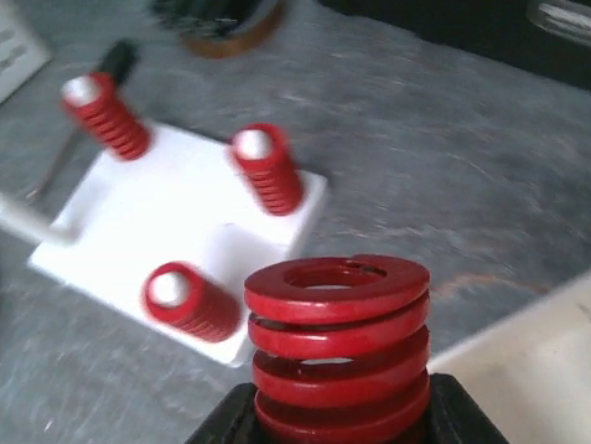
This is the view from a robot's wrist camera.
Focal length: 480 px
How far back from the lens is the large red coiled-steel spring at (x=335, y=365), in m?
The depth is 0.077 m.
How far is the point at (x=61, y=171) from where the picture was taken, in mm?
Around 370 mm.
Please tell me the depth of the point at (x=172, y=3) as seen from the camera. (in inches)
Depth: 14.3 in.
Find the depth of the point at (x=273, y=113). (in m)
That's 0.344 m.
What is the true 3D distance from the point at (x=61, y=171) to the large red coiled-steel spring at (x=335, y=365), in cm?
I get 34.7 cm.
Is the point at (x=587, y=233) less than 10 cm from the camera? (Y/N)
N
